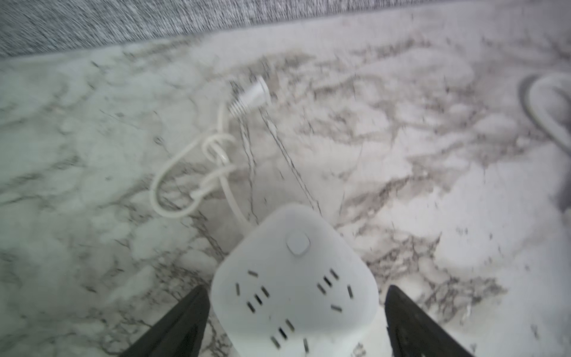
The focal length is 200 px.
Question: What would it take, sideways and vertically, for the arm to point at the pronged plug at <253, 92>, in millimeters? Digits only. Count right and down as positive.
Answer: [-38, -74]

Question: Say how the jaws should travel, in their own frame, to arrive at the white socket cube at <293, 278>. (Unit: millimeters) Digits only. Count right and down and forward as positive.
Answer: [+1, +31, +36]

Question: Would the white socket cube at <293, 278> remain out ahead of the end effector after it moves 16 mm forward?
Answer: Yes.

